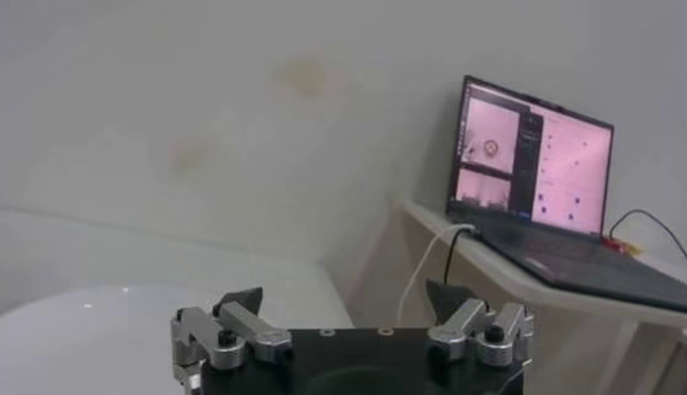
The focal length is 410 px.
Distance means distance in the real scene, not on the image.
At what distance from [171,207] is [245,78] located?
0.824ft

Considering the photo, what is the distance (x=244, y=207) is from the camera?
0.714 m

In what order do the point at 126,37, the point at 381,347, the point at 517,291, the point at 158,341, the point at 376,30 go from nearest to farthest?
1. the point at 381,347
2. the point at 158,341
3. the point at 517,291
4. the point at 126,37
5. the point at 376,30

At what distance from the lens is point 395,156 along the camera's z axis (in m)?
0.773

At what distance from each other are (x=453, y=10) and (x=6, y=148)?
0.773 meters

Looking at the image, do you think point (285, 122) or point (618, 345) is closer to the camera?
point (285, 122)

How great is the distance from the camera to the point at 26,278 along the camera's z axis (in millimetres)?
453

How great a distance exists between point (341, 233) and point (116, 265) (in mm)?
390

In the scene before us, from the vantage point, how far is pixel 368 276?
2.680ft

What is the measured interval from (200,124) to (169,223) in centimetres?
17.6

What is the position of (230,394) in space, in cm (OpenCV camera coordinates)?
(-3.6, 6.3, 12.8)

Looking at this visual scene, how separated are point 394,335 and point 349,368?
0.096 ft

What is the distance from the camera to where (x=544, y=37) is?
80.1cm

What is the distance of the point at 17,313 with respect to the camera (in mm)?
362

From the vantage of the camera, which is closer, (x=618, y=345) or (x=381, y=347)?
(x=381, y=347)

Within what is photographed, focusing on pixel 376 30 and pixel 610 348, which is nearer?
pixel 376 30

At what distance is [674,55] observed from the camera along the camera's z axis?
89.5 cm

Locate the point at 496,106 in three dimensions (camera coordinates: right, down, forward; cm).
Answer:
(28.2, -16.8, 75.6)

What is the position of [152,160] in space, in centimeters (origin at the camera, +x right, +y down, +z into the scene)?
(-31.5, -6.1, 65.4)

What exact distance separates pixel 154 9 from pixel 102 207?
325 millimetres

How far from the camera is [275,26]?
2.170 ft

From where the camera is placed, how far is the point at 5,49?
57.4 cm

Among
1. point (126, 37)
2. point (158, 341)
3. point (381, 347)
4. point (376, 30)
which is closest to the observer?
point (381, 347)
